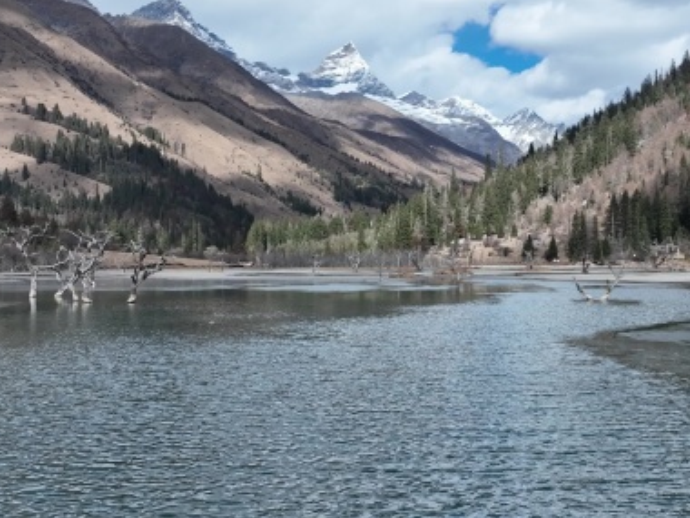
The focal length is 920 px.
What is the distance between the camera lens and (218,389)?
45.9 m

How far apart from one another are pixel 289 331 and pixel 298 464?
46809 mm

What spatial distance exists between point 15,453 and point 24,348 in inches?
1385

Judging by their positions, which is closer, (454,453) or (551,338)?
(454,453)

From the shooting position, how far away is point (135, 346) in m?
66.6

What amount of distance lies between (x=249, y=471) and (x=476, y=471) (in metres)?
7.15

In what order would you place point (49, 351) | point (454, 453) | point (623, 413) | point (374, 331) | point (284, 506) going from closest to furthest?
point (284, 506), point (454, 453), point (623, 413), point (49, 351), point (374, 331)

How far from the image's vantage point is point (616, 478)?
27.4 meters

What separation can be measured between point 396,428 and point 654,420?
33.4ft

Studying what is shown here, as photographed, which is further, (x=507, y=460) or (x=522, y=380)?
(x=522, y=380)

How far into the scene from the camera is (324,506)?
25.6 m

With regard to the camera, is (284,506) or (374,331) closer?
(284,506)

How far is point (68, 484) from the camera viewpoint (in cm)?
2865

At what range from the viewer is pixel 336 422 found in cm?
3708

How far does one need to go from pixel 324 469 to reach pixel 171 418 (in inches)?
434

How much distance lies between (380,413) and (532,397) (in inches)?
302

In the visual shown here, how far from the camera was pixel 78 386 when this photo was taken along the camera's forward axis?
4778 cm

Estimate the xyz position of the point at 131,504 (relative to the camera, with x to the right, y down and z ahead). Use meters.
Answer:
(-5.90, 6.82, 26.37)

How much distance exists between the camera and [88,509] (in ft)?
85.2

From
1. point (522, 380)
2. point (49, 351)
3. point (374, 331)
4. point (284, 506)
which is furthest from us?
point (374, 331)

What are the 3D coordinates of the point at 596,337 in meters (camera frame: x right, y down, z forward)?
(18.60, 5.80, 66.89)

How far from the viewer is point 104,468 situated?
3054 centimetres

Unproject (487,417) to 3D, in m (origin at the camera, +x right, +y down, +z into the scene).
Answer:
(5.84, 6.46, 37.38)
